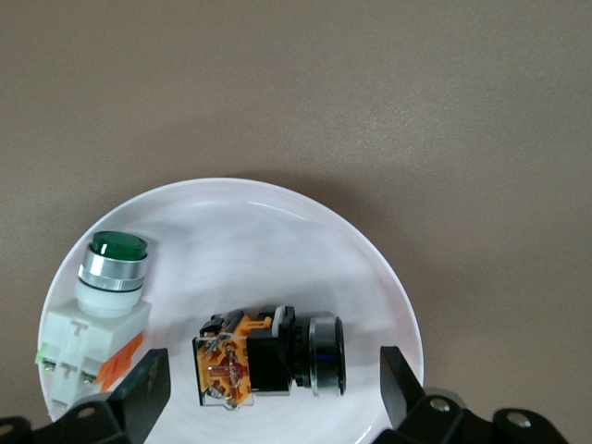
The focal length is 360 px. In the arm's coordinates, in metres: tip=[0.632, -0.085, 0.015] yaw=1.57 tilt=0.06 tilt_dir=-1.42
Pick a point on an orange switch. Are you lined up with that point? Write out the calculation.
Orange switch: pixel (268, 360)
Going straight down, the gripper lands at: (274, 353)
Error right in the image: about -0.002 m
Error up in the image: about 0.000 m
Image right, in the arm's axes = (cos(yaw), sin(yaw)) = (cos(1.57), sin(1.57)) = (0.001, 1.000)
Image up, in the arm's axes = (-sin(yaw), cos(yaw)) = (-1.000, 0.001)
Move = error right * image right + error up * image up = -0.002 * (0.001, 1.000) + 0.000 * (-1.000, 0.001) = (0.000, -0.002) m
Goal = tip + move = (0.632, -0.085) + (0.000, -0.002) = (0.632, -0.087) m
Length of the move = sqrt(0.000^2 + (-0.002)^2) = 0.002 m
Lined up (within 0.02 m)? 0.002 < 0.02, so yes
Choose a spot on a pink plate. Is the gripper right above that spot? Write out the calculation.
Pink plate: pixel (277, 240)
Going straight down, the gripper lands at: (274, 353)
Error right in the image: about 0.001 m
Error up in the image: about 0.049 m
Image right, in the arm's axes = (cos(yaw), sin(yaw)) = (cos(1.57), sin(1.57)) = (0.001, 1.000)
Image up, in the arm's axes = (-sin(yaw), cos(yaw)) = (-1.000, 0.001)
Move = error right * image right + error up * image up = 0.001 * (0.001, 1.000) + 0.049 * (-1.000, 0.001) = (-0.049, 0.001) m
Goal = tip + move = (0.632, -0.085) + (-0.049, 0.001) = (0.583, -0.084) m
Length of the move = sqrt((-0.049)^2 + 0.001^2) = 0.049 m
Lined up (within 0.02 m)? 0.049 >= 0.02, so no
